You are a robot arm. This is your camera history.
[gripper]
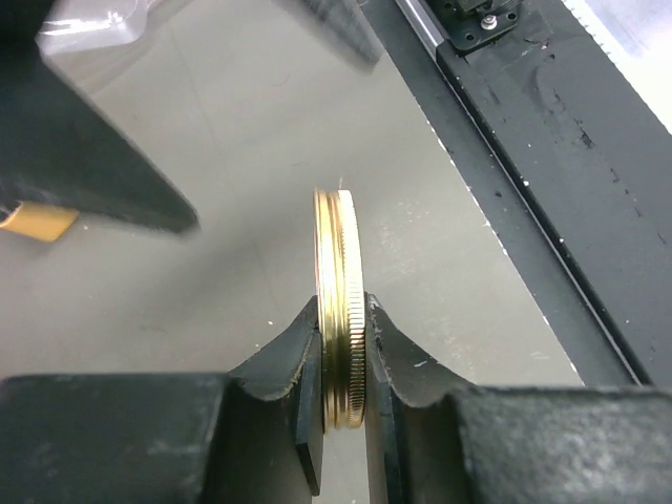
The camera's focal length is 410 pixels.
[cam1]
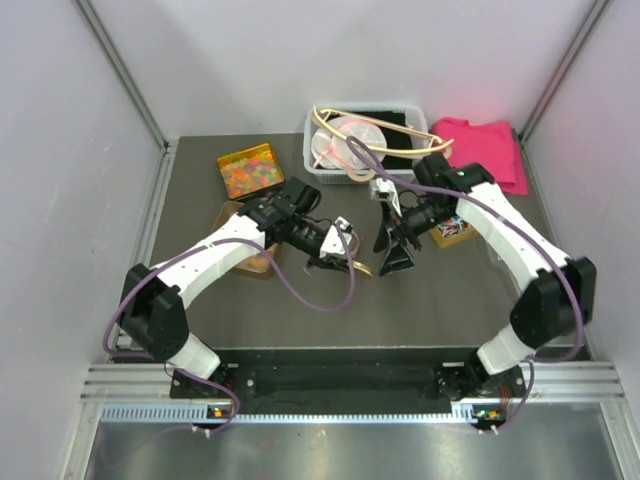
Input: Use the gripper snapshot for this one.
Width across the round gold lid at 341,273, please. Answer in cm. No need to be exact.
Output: roughly 1 centimetre
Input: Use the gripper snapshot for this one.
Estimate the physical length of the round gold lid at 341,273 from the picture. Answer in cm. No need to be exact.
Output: roughly 7 centimetres
